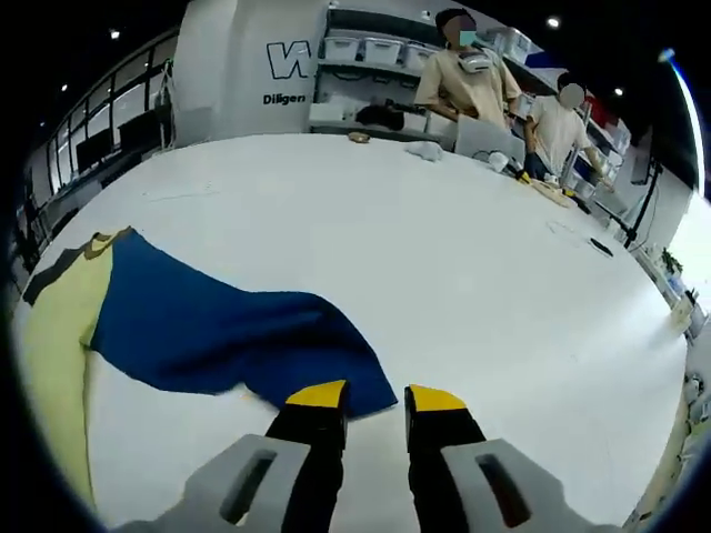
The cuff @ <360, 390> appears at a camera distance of 13.3 cm.
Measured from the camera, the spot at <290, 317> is 14.5 cm away.
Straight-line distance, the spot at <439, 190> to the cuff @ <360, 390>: 42.5 cm.
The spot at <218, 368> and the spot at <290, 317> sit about 6.5 cm from each other.
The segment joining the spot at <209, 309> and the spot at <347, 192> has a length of 27.9 cm.
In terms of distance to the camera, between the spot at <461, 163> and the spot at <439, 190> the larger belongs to the spot at <461, 163>.
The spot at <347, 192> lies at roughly 36.3 cm from the camera.
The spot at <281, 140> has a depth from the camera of 66.9 cm.
